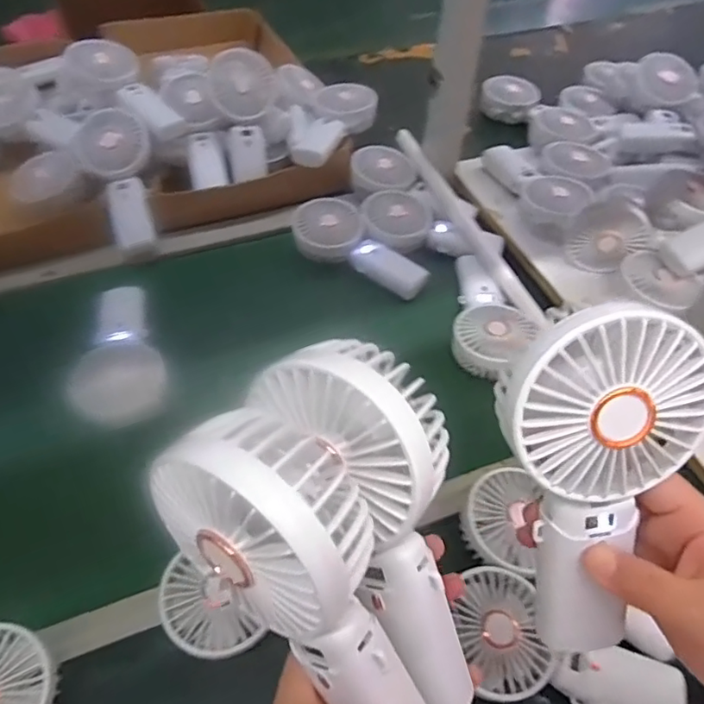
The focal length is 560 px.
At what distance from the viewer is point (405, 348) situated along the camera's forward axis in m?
0.654

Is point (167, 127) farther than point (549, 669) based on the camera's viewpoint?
Yes

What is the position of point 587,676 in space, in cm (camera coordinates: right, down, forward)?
(17.0, 23.4, 40.6)

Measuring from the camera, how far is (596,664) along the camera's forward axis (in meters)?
0.409

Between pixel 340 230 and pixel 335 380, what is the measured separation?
1.662ft

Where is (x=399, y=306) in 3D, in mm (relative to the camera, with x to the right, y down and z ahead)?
(59, -56, 694)

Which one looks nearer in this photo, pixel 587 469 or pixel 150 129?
pixel 587 469

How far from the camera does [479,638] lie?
408mm

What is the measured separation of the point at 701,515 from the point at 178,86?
0.761 metres

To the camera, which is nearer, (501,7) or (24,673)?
(24,673)

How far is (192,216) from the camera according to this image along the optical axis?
74.4 cm

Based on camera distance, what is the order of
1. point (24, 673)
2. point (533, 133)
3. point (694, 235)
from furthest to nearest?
1. point (533, 133)
2. point (694, 235)
3. point (24, 673)

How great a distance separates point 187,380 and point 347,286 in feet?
0.746

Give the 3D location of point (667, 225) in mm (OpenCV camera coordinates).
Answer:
(360, -144, 643)

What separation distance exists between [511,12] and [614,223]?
6.904 ft

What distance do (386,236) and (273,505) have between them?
0.565 meters

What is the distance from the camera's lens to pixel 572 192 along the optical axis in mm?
685

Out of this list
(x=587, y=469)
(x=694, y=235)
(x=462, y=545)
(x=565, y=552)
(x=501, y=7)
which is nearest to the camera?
(x=587, y=469)

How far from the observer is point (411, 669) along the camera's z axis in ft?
0.818

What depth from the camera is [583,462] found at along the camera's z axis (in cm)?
24.5

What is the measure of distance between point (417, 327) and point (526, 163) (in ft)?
0.928

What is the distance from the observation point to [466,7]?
63.1cm

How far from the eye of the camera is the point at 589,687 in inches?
15.88
